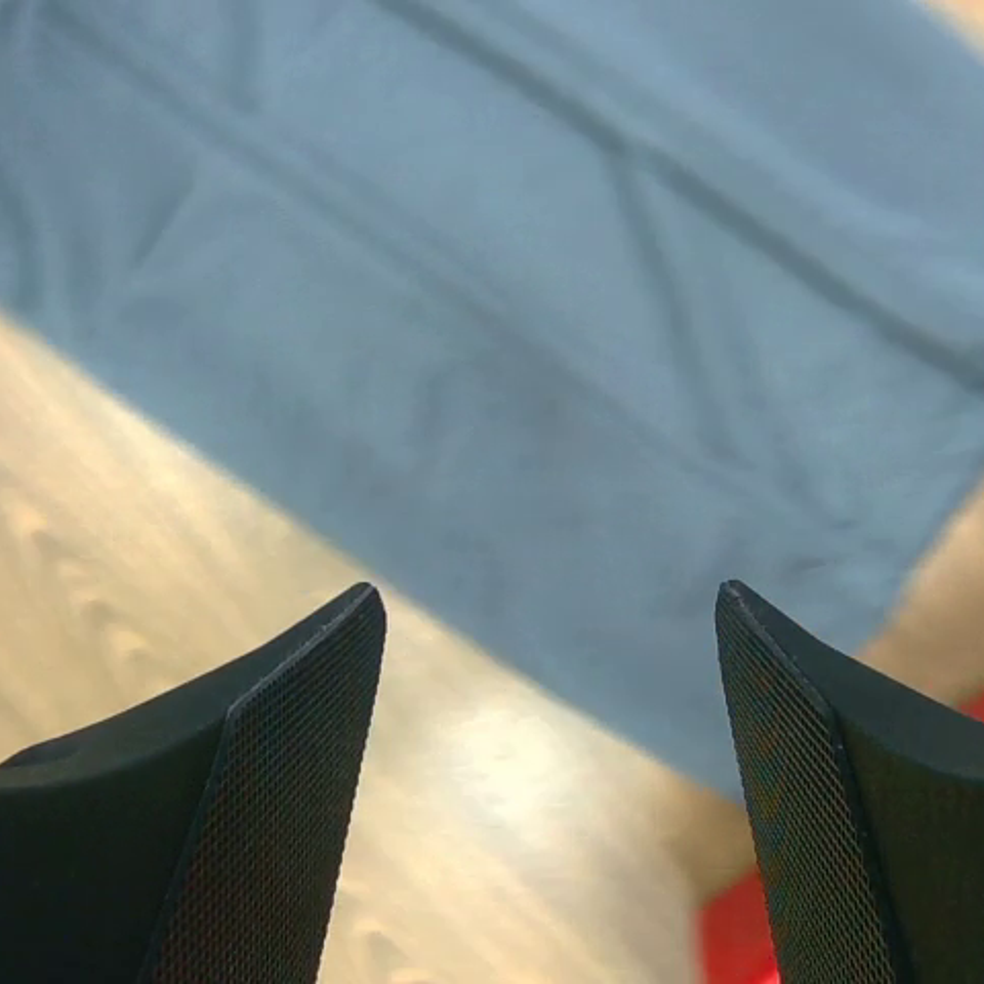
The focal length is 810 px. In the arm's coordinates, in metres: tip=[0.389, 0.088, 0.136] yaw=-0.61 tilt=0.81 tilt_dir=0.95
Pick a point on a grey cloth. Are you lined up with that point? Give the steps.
Grey cloth: at (601, 308)
Where the gripper would land, going straight down: (553, 533)
Offset right in the picture ~ 0.017 m
Offset up in the picture ~ 0.074 m
Picture right, in the arm's axes = (cos(yaw), sin(yaw)) = (cos(-0.61), sin(-0.61)) = (0.820, -0.573)
Picture up, in the arm's axes = (-sin(yaw), cos(yaw)) = (0.573, 0.820)
Move = offset right * picture right + offset up * picture up = 0.017 * (0.820, -0.573) + 0.074 * (0.573, 0.820) = (0.056, 0.051) m
New position = tip + move = (0.389, 0.088) + (0.056, 0.051) = (0.445, 0.139) m
Distance to move = sqrt(0.056**2 + 0.051**2) = 0.076 m
Lined up (within 0.02 m)? 0.076 >= 0.02, so no
